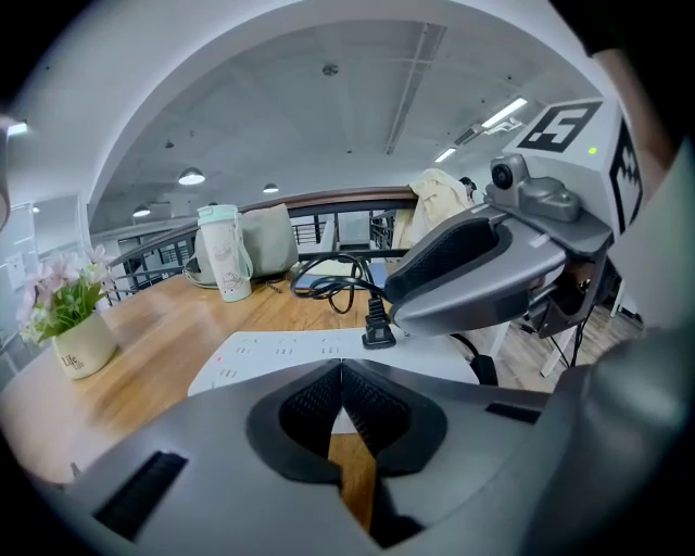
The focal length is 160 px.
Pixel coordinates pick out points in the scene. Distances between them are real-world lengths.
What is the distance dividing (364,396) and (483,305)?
7.7 cm

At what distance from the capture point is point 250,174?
3924 mm

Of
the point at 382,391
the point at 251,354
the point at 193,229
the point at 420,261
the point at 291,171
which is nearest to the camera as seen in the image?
the point at 382,391

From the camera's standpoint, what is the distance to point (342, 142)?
338.0 centimetres

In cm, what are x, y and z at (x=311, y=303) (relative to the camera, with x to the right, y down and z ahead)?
(-5.7, 4.4, 27.8)

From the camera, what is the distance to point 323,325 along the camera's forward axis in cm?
21.5

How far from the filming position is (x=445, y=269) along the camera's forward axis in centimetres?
11.6

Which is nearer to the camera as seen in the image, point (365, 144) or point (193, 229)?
point (193, 229)

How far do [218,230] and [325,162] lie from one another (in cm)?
480.7

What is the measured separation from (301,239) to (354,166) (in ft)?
10.003

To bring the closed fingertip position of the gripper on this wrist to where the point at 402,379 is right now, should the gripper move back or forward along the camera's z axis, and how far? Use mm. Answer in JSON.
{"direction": "back", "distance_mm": 37}

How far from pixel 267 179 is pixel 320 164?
1.662 meters

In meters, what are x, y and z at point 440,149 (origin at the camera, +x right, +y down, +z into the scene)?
(2.680, -3.604, 3.473)

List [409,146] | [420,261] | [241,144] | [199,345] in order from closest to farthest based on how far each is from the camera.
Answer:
[420,261] < [199,345] < [241,144] < [409,146]

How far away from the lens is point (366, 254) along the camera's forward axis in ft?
1.918

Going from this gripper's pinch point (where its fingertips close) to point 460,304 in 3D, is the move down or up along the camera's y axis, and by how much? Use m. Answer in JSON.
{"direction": "up", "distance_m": 0.041}

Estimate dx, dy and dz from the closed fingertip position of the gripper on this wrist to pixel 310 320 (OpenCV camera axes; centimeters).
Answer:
(-5.6, 0.7, 11.6)

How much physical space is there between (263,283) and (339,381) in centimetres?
35.4

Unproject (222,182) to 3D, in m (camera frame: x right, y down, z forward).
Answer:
(-3.802, -2.981, 3.981)

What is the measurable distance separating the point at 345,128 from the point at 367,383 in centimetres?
446.7

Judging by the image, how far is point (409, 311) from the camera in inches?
3.33

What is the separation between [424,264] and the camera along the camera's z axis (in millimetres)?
114

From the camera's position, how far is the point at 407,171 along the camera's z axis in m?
4.109

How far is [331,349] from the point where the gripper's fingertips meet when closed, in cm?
3.8

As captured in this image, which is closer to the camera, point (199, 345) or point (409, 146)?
point (199, 345)

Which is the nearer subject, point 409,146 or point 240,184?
point 409,146

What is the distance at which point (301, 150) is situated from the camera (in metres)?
3.491
